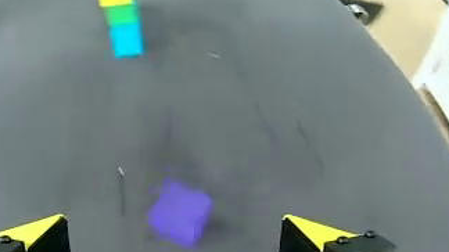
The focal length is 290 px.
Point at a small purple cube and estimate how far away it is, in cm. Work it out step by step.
Pixel: (180, 211)
Opposite edges: (156, 201), (204, 225)
Size in the image = √((204 - 156)² + (225 - 201)²) = 54 px
True size ≈ 3.4 cm
Distance = focal length × true size / size in the image = 290 × 3.4 / 54 = 18.3 cm
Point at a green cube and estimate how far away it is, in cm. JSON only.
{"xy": [118, 15], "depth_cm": 29.1}
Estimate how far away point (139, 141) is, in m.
0.246
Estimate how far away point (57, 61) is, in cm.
32.3
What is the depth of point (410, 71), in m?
1.410
